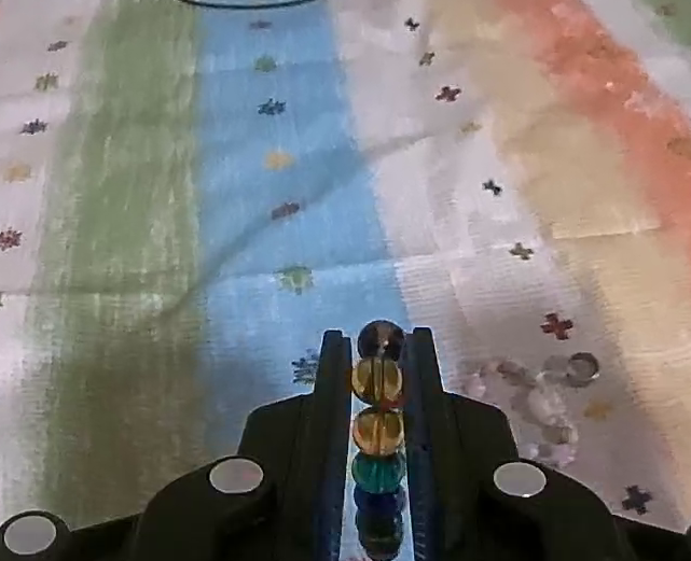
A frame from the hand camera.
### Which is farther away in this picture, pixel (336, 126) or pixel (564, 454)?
pixel (336, 126)

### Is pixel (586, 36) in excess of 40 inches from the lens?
No

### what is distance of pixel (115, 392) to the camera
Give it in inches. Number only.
13.2

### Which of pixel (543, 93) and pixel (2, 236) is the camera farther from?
pixel (543, 93)

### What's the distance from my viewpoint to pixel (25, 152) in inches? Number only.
17.7

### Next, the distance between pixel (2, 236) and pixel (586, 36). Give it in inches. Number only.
22.1

